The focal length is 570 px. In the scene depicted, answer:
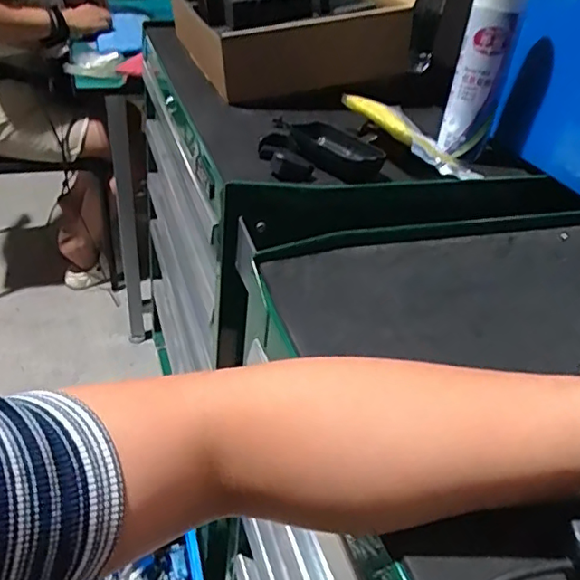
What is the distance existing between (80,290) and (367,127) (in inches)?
57.71

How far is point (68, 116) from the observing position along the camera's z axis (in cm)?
152.9

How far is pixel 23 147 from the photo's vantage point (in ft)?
5.166

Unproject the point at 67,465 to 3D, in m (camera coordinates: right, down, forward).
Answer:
(-0.086, 0.068, 0.214)

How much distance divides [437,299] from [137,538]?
11.28 inches

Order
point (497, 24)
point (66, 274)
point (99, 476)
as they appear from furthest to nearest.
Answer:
point (66, 274) > point (497, 24) > point (99, 476)

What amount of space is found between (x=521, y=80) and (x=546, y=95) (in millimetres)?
31

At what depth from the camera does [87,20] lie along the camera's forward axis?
1542 mm

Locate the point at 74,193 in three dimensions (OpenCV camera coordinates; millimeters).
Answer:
(-805, -361, 2107)

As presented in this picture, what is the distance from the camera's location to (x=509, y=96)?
662 millimetres

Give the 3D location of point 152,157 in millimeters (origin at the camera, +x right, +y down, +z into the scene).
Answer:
(-280, -268, 1158)

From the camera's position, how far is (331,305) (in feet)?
1.383

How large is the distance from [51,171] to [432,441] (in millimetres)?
1666

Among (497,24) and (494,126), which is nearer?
(497,24)

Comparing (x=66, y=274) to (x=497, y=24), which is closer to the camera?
(x=497, y=24)

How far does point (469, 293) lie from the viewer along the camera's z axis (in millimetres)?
452

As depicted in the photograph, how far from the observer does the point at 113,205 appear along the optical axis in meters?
1.719

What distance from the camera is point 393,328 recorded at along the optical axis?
16.20 inches

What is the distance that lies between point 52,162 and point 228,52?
1.103 m

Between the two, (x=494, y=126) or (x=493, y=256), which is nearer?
(x=493, y=256)

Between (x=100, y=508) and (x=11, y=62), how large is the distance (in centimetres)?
168.2

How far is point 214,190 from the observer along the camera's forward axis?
0.593 meters

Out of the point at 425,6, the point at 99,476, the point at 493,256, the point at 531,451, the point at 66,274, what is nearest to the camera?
the point at 99,476
